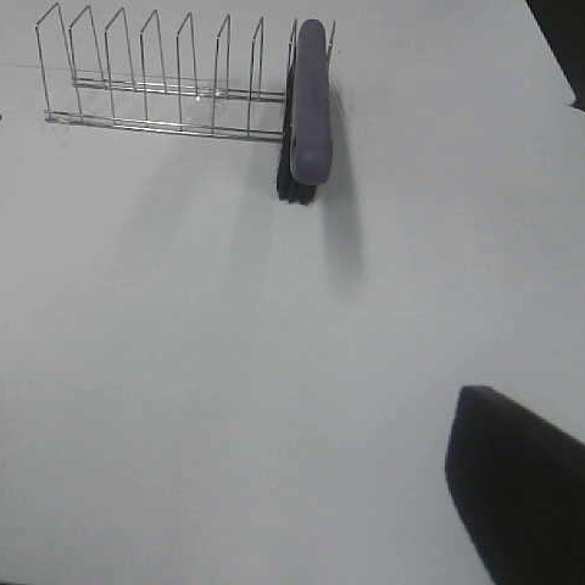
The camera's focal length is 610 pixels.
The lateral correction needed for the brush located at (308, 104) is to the right.
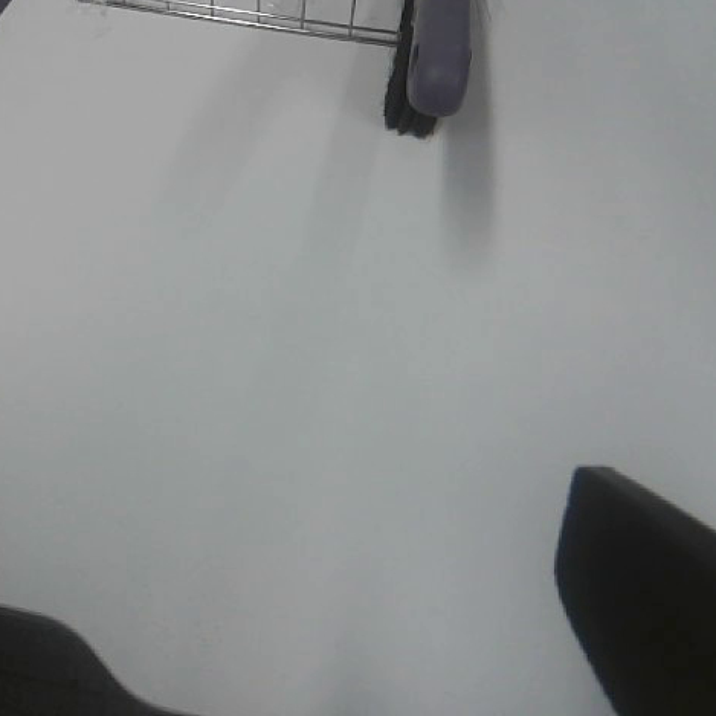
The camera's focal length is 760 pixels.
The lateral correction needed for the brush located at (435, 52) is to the right.
